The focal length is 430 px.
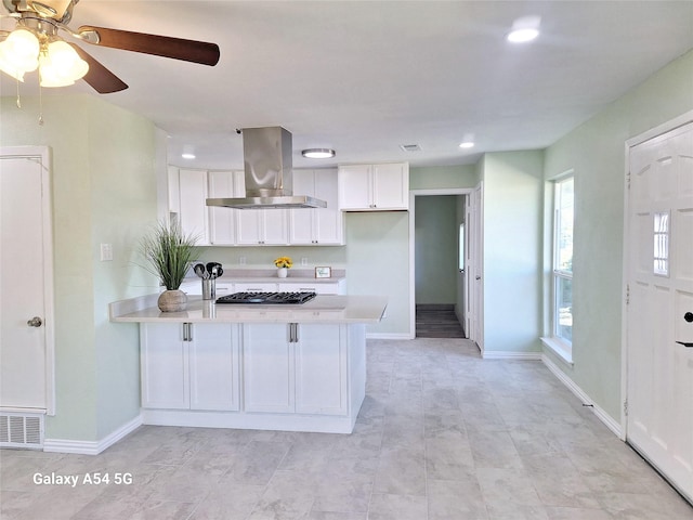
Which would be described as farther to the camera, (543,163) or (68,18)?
(543,163)

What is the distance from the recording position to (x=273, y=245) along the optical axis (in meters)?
5.96

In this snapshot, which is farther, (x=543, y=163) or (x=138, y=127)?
(x=543, y=163)

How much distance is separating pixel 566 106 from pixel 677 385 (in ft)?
6.58

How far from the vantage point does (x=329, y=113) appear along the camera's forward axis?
3.31 metres

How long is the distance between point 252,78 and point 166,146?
5.38ft

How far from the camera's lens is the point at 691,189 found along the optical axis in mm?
2271

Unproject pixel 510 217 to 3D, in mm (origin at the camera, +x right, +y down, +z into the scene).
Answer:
(1879, -490, 4957)

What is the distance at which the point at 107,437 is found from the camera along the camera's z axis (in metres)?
3.01

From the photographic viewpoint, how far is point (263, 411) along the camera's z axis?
3229 mm

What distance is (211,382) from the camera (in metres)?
3.29

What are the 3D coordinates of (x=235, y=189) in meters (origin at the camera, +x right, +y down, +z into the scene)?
(-1.50, -0.96, 5.86)

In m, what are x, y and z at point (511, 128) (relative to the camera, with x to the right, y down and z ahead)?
(1.46, -1.16, 3.81)

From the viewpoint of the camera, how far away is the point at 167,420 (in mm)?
3377

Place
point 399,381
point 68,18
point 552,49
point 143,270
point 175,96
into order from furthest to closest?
point 399,381 > point 143,270 > point 175,96 > point 552,49 > point 68,18

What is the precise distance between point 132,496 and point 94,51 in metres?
2.40

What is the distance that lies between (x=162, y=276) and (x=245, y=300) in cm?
67

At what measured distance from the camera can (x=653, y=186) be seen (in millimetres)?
2635

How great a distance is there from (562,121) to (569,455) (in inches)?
102

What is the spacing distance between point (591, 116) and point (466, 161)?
209 cm

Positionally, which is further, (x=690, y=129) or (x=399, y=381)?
(x=399, y=381)

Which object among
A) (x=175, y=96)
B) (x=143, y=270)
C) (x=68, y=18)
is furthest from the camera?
(x=143, y=270)

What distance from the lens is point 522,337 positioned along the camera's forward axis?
5.03 metres
